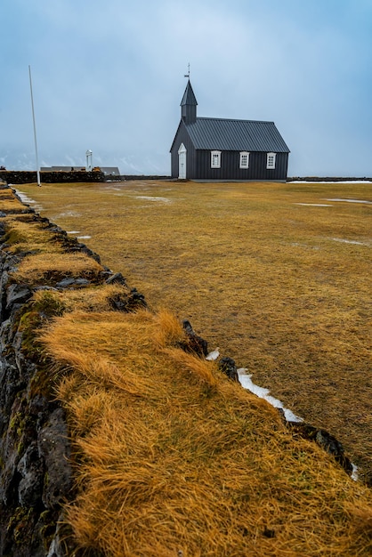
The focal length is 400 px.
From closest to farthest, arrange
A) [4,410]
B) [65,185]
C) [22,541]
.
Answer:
[22,541]
[4,410]
[65,185]

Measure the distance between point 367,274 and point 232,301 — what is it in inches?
110

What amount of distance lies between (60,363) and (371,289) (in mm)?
4972

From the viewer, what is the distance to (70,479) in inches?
70.7

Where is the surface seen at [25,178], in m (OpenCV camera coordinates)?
(-14.72, -9.18, 36.53)

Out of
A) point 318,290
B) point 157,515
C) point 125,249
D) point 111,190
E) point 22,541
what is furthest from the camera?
point 111,190

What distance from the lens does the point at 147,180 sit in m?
44.1

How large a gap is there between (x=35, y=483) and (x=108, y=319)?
1.48 metres

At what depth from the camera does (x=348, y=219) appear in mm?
14250

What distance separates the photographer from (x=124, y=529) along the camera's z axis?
4.98 ft

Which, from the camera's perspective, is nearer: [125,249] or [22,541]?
[22,541]

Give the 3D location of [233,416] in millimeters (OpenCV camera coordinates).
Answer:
(260, 755, 2174)

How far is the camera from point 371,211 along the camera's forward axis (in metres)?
17.3

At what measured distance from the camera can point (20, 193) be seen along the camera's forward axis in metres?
23.5

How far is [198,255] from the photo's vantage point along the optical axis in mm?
8086

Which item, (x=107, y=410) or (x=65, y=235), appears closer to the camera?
(x=107, y=410)

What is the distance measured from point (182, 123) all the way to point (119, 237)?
3461 cm

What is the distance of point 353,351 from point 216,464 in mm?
2737

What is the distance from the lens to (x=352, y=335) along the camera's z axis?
443 centimetres

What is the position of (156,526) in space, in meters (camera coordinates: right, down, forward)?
(-0.11, 0.95, 1.53)

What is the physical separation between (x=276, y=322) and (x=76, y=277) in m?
2.42

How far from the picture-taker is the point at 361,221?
538 inches

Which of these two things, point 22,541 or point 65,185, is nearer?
point 22,541
